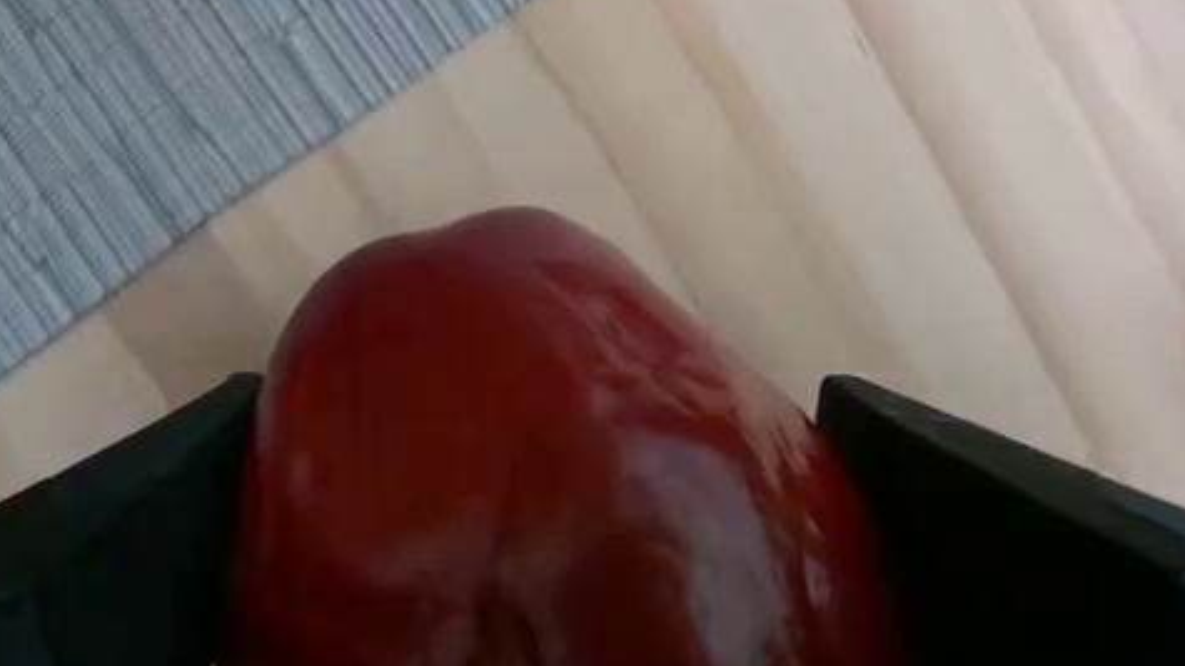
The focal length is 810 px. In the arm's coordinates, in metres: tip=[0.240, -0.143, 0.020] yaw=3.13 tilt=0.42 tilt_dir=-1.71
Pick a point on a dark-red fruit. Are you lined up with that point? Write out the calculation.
Dark-red fruit: pixel (547, 465)
Spot straight below the gripper: (558, 403)
Error right in the picture ≈ -0.006 m
Error up in the picture ≈ -0.002 m
Picture right, in the arm's axes = (cos(yaw), sin(yaw)) = (cos(3.13), sin(3.13)) = (-1.000, 0.012)
Picture up, in the arm's axes = (-sin(yaw), cos(yaw)) = (-0.012, -1.000)
Move = error right × picture right + error up × picture up = -0.006 × (-1.000, 0.012) + (-0.002) × (-0.012, -1.000) = (0.006, 0.002) m
Goal = tip + move = (0.240, -0.143) + (0.006, 0.002) = (0.246, -0.141) m
Distance to move = √(0.006² + 0.002²) = 0.006 m
Lined up (within 0.02 m)? 0.006 < 0.02, so yes
